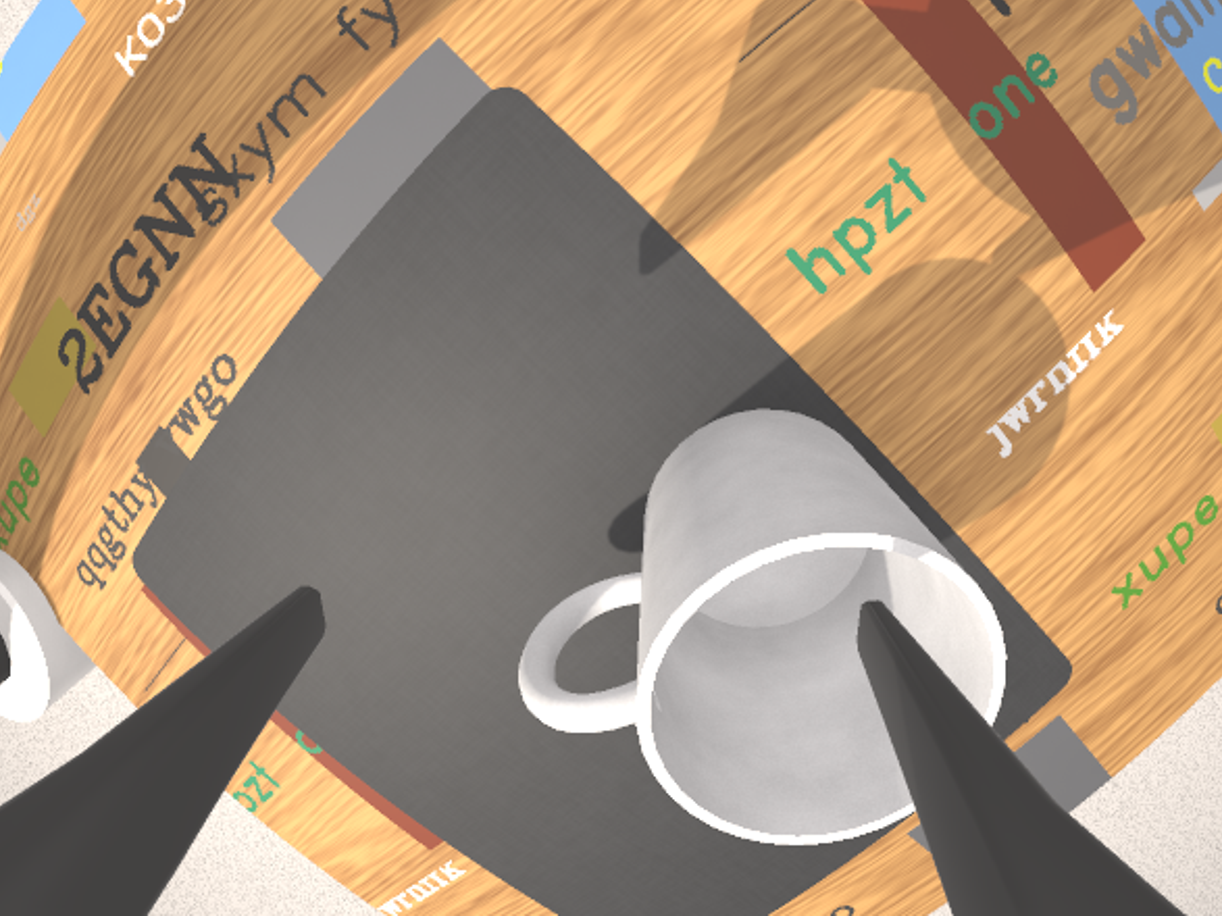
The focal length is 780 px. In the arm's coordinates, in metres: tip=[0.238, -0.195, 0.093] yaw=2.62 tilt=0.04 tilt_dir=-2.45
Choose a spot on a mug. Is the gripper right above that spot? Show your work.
Mug: at (775, 635)
Spot straight below the gripper: (618, 439)
Gap right in the image ≈ 0.056 m
Gap up in the image ≈ -0.069 m
Image right, in the arm's axes = (cos(yaw), sin(yaw)) = (cos(2.62), sin(2.62)) = (-0.867, 0.498)
Image up, in the arm's axes = (-sin(yaw), cos(yaw)) = (-0.498, -0.867)
Move = gap right × image right + gap up × image up = 0.056 × (-0.867, 0.498) + (-0.069) × (-0.498, -0.867) = (-0.014, 0.088) m
Target = tip + move = (0.238, -0.195) + (-0.014, 0.088) = (0.224, -0.107) m
Length of the move = √((-0.014)² + 0.088²) = 0.089 m
Lined up (within 0.02 m)? 0.089 ≥ 0.02, so no
